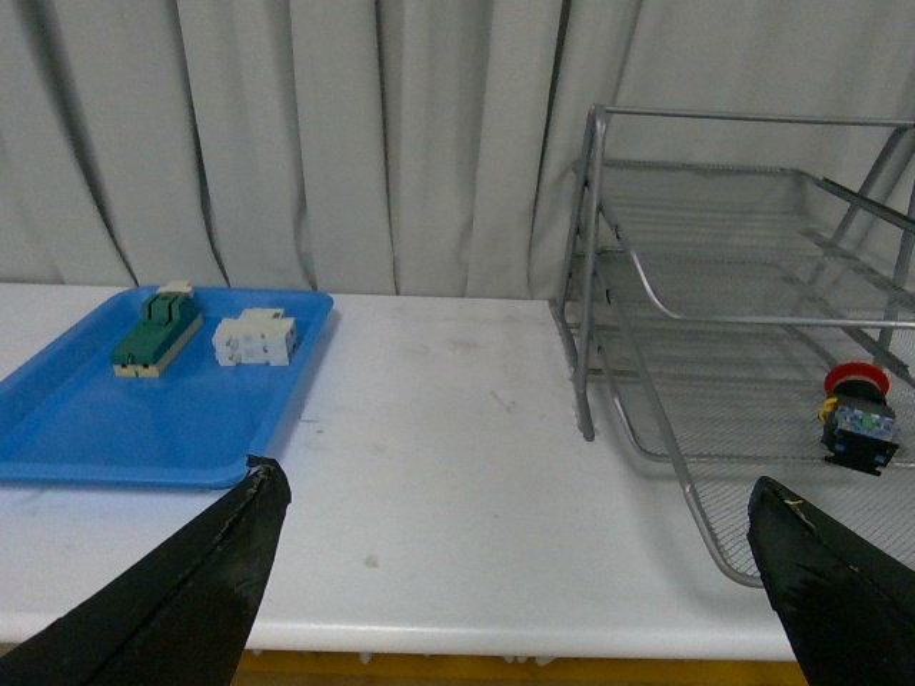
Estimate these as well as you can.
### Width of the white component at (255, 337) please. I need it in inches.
3.3 in

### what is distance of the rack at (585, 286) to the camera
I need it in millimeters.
521 mm

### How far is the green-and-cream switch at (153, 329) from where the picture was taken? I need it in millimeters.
606 mm

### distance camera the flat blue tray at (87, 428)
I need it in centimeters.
51.0 cm

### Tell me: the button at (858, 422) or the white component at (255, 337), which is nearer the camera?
the button

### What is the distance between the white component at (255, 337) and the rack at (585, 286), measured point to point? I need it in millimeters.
336 mm

